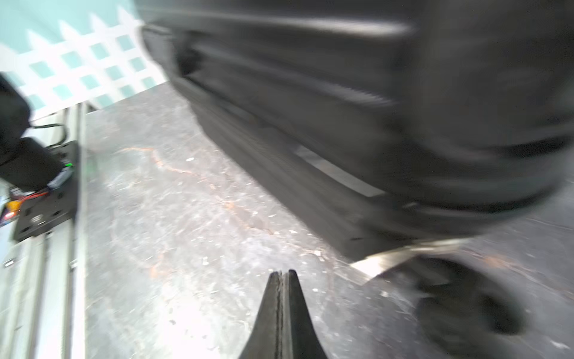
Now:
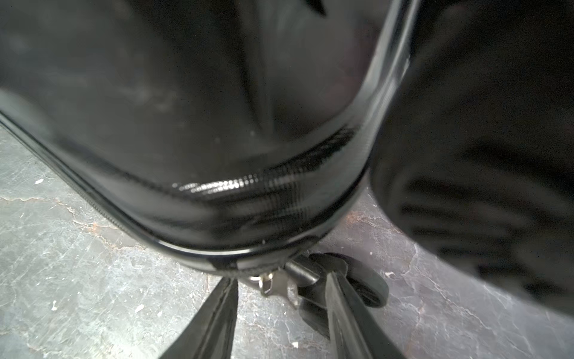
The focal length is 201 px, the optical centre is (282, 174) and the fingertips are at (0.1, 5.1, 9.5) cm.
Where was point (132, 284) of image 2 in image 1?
[263, 262]
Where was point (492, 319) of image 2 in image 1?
out of view
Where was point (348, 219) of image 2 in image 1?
[491, 262]
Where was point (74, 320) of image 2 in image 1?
[220, 278]
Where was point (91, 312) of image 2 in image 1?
[232, 275]
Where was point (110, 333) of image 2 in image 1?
[248, 299]
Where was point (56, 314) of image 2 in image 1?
[207, 268]
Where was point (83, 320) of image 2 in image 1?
[226, 281]
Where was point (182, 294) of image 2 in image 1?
[306, 286]
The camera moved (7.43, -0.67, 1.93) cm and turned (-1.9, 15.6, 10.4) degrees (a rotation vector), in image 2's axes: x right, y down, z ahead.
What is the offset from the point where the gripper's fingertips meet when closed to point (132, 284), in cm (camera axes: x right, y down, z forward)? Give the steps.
In image 1: (263, 262)
Lens distortion: small
With the camera's turn undone = (263, 262) rotated by (1.9, -15.6, -10.4) degrees = (223, 266)
Shift in x = 223 - 132 = 91 px
Pixels from centre = 223 - 282 = -59 px
Depth = (focal length · move right - pixels from centre · move ahead) / shift = (201 · 7.43 - (-59) · 1.93) / 91 = (1493.43 - (-113.87)) / 91 = 1607.3 / 91 = 17.7 cm
Right of the camera ≈ -13.3 cm
Down from the camera ≈ 9.1 cm
From the fingertips = (right, down, depth) - fingertips = (-13.3, 9.1, 17.7) - (0.1, 5.1, 9.5) = (-13.4, 4.0, 8.2) cm
Between the fingers? no
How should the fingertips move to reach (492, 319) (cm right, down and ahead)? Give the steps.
In image 1: out of view, so can't triangulate
Depth ≈ 15.6 cm
Right of the camera ≈ 16.3 cm
Down from the camera ≈ 10.5 cm
From the fingertips = (right, down, depth) - fingertips = (16.3, 10.5, 15.6) - (0.1, 5.1, 9.5) = (16.2, 5.4, 6.1) cm
Between the fingers? no
